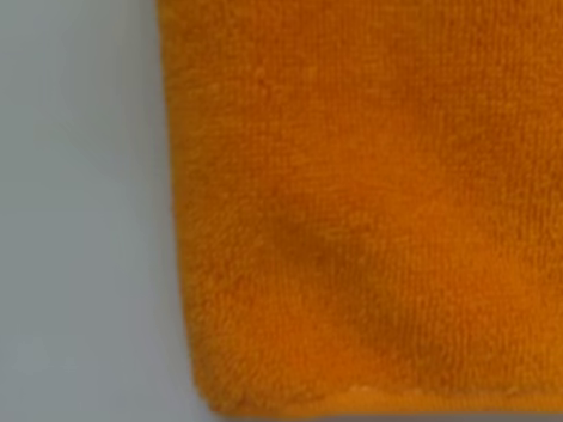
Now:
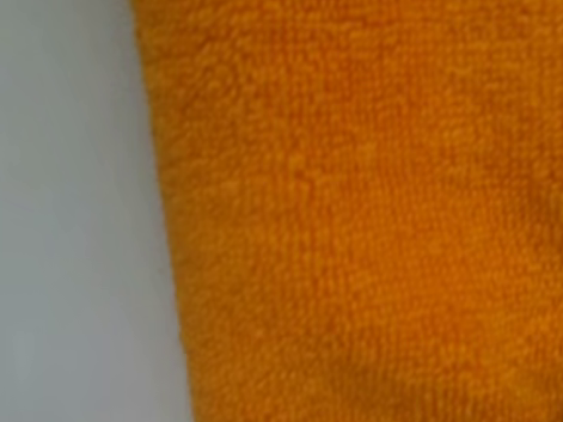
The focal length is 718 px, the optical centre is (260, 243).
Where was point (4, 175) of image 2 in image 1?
[40, 84]
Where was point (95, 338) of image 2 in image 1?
[99, 215]
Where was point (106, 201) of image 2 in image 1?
[117, 109]
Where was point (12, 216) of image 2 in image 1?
[44, 116]
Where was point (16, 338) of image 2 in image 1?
[37, 212]
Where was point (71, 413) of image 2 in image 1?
[75, 273]
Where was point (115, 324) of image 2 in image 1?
[115, 205]
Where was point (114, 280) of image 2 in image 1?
[117, 170]
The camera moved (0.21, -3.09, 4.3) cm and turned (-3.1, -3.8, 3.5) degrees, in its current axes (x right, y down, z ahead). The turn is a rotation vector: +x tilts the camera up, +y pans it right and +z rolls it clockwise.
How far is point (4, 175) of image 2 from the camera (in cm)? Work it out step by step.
Same point in image 1: (40, 84)
Lens distortion: small
With the camera's turn undone = (40, 84) rotated by (3.1, 3.8, -3.5) degrees = (78, 58)
Shift in y = 58 - 175 = -117 px
Pixels from centre = 58 - 243 = -185 px
Depth = (focal length * move down - pixels from centre * move ahead) / shift = (718 * (-3.09) - (-185) * 4.3) / (-117) = (-2218.62 - (-795.5)) / (-117) = -1423.12 / (-117) = 12.2 cm
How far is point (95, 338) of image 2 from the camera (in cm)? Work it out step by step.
Same point in image 1: (99, 215)
Lens distortion: small
With the camera's turn undone = (99, 215) rotated by (3.1, 3.8, -3.5) degrees = (145, 185)
Shift in y = 185 - 338 = -153 px
Pixels from centre = 185 - 243 = -58 px
Depth = (focal length * move down - pixels from centre * move ahead) / shift = (718 * (-3.09) - (-58) * 4.3) / (-153) = (-2218.62 - (-249.4)) / (-153) = -1969.22 / (-153) = 12.9 cm
